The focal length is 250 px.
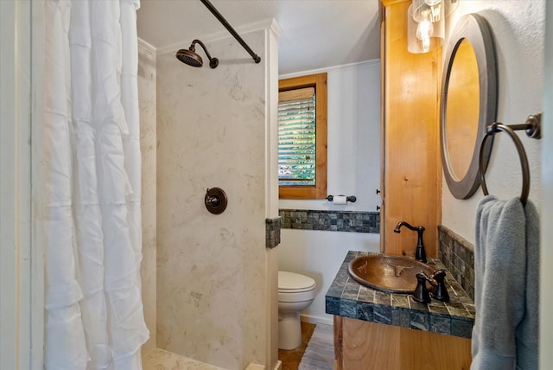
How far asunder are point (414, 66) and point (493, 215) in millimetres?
1177

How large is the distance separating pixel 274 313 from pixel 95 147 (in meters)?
1.39

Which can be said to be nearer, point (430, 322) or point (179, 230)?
point (430, 322)

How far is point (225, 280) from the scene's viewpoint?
1.58m

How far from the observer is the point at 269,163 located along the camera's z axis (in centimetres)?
150

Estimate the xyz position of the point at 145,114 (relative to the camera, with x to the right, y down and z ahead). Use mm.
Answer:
(-904, -486, 1714)

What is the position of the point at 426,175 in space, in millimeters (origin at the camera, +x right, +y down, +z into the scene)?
(828, -55, 1370)

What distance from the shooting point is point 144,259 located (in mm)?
1692

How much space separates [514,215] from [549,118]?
233 mm

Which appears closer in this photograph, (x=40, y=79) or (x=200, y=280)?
(x=40, y=79)

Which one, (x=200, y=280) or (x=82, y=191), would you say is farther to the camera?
(x=200, y=280)

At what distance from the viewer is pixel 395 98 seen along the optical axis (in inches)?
56.1

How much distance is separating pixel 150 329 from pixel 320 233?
1.47 m

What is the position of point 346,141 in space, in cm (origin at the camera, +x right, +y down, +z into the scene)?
(60, -37, 211)

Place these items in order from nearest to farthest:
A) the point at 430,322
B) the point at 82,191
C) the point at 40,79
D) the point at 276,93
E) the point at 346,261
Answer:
1. the point at 40,79
2. the point at 82,191
3. the point at 430,322
4. the point at 346,261
5. the point at 276,93

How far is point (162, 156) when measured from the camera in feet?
5.78

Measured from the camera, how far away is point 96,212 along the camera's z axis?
597 mm

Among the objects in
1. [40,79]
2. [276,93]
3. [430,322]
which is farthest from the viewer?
[276,93]

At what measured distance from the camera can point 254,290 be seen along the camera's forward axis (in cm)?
151

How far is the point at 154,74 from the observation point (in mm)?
1788

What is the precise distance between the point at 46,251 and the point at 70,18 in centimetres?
52

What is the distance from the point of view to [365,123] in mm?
2061

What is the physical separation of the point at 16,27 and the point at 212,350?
1779 millimetres
